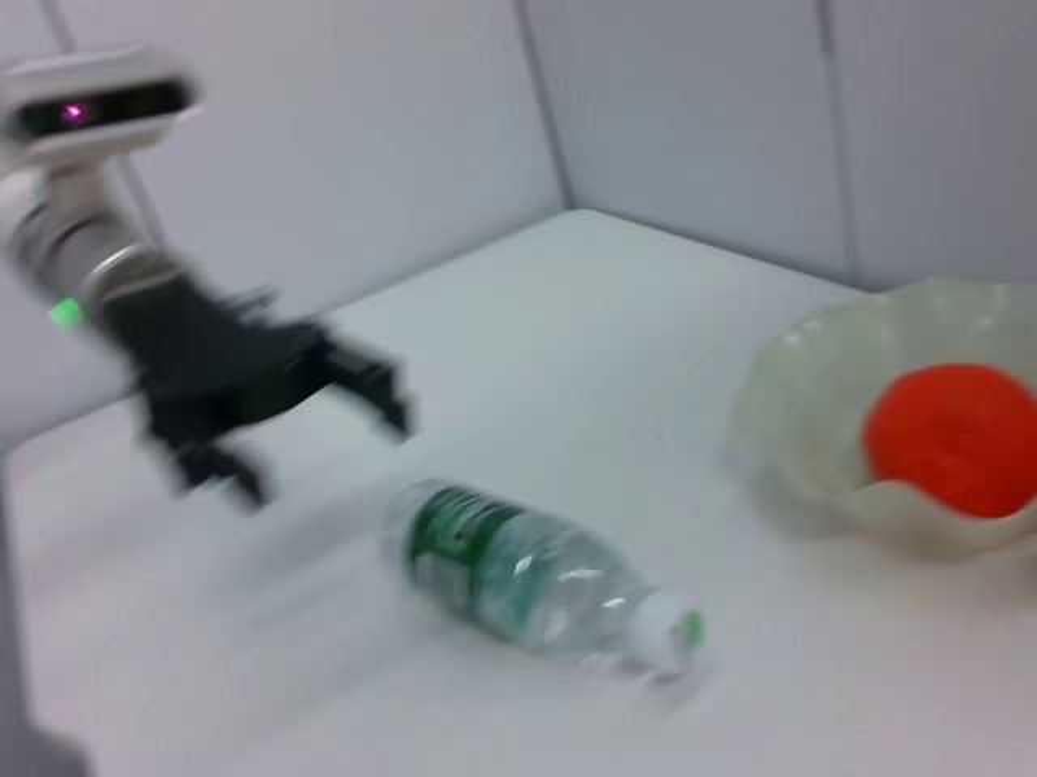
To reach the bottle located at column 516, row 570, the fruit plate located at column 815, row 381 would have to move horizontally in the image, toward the left.
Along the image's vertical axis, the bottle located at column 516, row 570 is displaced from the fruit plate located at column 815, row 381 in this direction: down.
